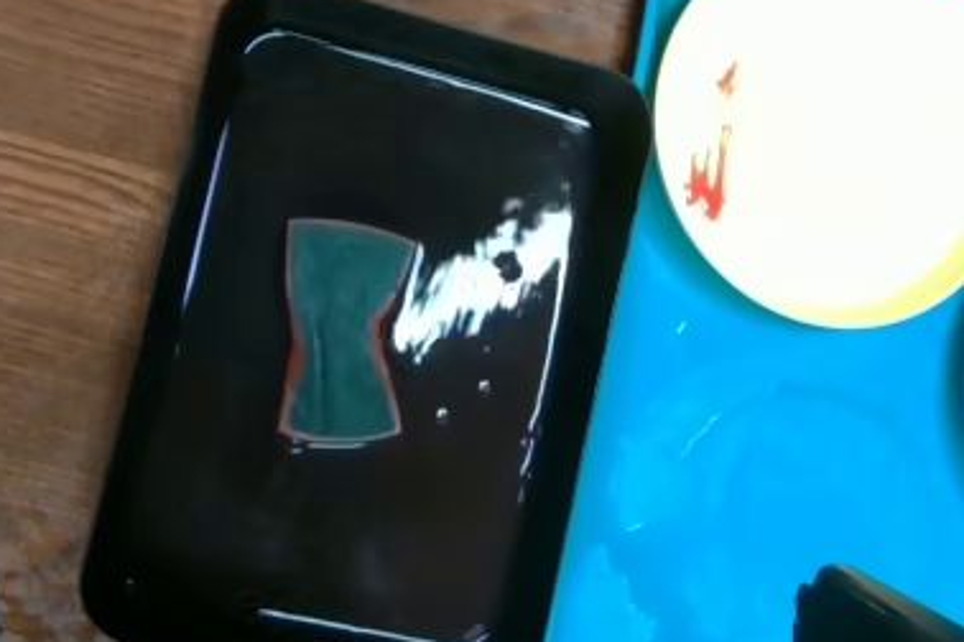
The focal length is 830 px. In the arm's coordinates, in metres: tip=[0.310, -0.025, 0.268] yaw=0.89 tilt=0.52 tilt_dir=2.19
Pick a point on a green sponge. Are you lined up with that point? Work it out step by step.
Green sponge: at (343, 335)
Going straight down, the gripper lands at: (302, 416)
Gap right in the picture ≈ 0.017 m
Gap up in the picture ≈ 0.036 m
Picture right, in the arm's axes = (cos(yaw), sin(yaw)) = (cos(0.89), sin(0.89)) = (0.629, 0.777)
Picture up, in the arm's axes = (-sin(yaw), cos(yaw)) = (-0.777, 0.629)
Move = gap right × picture right + gap up × picture up = 0.017 × (0.629, 0.777) + 0.036 × (-0.777, 0.629) = (-0.017, 0.036) m
New position = tip + move = (0.310, -0.025) + (-0.017, 0.036) = (0.293, 0.011) m
Distance to move = √((-0.017)² + 0.036²) = 0.040 m
Lined up (within 0.02 m)? 0.040 ≥ 0.02, so no
